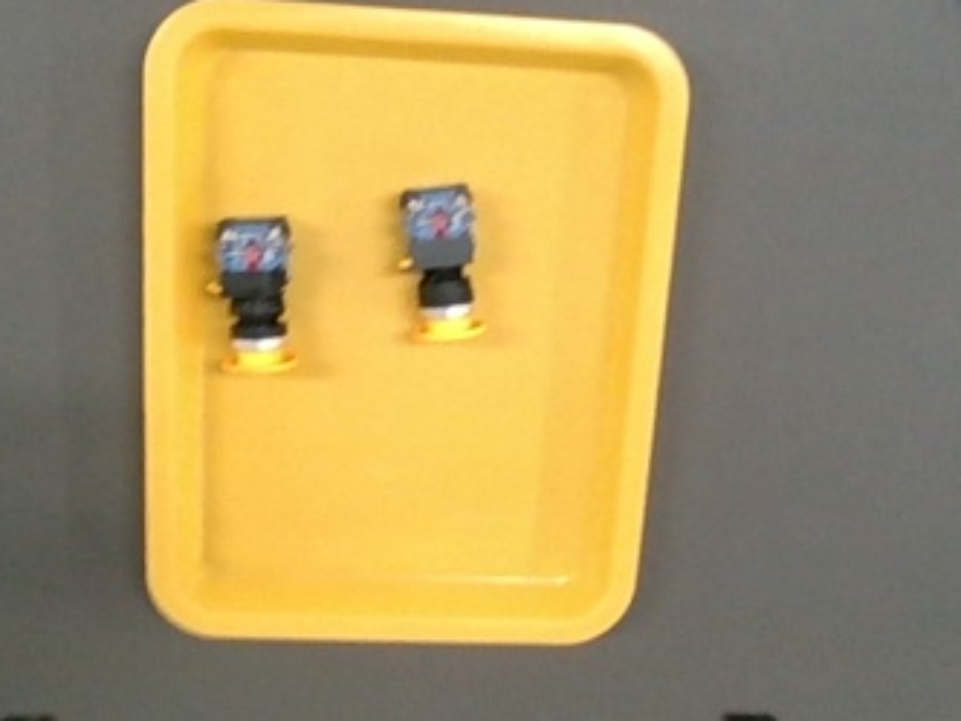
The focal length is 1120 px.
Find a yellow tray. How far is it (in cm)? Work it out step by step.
Pixel: (398, 487)
Edge pixels: (401, 638), (418, 12)
Size in pixels = √((418 − 401)² + (638 − 12)²) = 626 px
Actual size ≈ 33.4 cm
Distance from the camera = focal length × actual size ÷ size in pixels = 1120 × 33.4 ÷ 626 = 59.8 cm
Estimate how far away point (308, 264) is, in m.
0.590
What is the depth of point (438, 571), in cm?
64.0
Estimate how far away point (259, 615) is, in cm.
61.7
